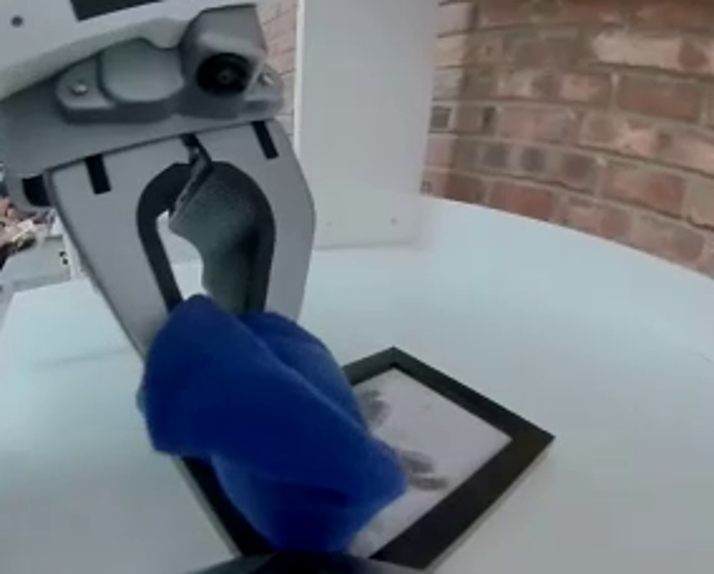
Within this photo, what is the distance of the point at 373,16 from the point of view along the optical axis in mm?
498

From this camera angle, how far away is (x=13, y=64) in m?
0.07

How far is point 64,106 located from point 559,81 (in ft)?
2.01

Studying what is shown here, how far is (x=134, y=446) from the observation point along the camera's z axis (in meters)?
0.15

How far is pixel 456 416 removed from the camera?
0.640 feet

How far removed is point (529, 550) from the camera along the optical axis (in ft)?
0.41

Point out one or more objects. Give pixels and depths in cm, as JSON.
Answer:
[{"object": "cloth", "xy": [257, 421], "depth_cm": 8.1}]

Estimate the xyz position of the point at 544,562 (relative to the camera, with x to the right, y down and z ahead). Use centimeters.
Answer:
(7.8, 10.4, 11.9)

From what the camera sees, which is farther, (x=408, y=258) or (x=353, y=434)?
(x=408, y=258)

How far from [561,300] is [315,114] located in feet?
1.27

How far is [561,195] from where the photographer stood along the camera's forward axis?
535 mm

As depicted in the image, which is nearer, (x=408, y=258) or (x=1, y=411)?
(x=1, y=411)

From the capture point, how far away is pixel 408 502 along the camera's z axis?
0.14m

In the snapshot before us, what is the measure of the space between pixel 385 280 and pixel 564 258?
0.783 feet

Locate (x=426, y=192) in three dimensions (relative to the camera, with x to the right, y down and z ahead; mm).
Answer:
(133, -183, 738)

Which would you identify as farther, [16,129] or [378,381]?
[378,381]

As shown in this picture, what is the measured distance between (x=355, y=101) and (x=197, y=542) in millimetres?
549

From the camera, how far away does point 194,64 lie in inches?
4.13
